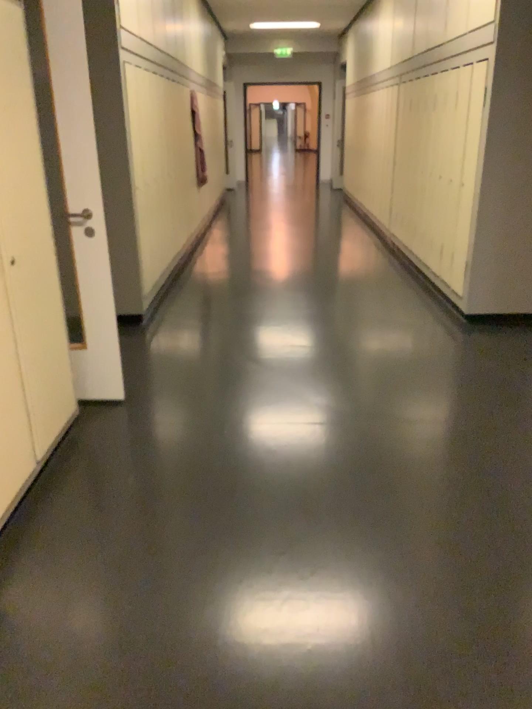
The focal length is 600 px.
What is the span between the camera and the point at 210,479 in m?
2.50

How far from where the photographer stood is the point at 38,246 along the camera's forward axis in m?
2.38

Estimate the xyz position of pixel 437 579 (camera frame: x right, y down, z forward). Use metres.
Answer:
(0.56, 0.76, 1.94)

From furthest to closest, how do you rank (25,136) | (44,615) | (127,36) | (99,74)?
1. (127,36)
2. (99,74)
3. (25,136)
4. (44,615)

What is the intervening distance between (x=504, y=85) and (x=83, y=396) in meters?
3.21

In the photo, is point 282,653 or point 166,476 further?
point 166,476

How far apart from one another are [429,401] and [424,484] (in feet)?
2.57

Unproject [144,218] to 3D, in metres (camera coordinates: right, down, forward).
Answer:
(-0.89, -0.95, 4.41)

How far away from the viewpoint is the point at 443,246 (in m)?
4.74

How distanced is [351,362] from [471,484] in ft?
4.40

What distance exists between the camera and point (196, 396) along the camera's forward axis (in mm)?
3246

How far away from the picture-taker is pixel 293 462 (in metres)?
2.61

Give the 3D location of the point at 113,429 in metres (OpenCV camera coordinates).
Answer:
(-0.74, 0.40, 2.90)

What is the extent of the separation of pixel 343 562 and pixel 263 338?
224 cm

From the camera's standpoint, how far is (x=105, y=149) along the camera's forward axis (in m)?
3.65

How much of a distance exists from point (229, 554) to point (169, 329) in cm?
241

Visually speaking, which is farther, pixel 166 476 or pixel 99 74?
pixel 99 74

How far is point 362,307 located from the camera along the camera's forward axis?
4.72m

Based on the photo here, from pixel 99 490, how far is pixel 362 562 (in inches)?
43.1

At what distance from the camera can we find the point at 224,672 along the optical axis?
5.30 feet

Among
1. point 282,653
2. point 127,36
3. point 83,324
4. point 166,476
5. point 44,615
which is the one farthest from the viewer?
point 127,36

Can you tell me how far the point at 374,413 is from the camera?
303 centimetres

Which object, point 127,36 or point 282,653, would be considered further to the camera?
point 127,36
